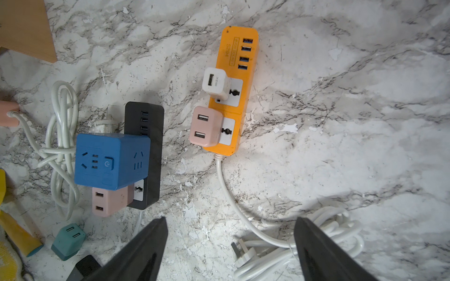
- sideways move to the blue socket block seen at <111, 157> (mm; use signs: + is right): -137
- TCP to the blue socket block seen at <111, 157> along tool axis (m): 0.094
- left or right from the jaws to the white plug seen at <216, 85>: left
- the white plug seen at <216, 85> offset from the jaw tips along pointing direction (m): 0.124
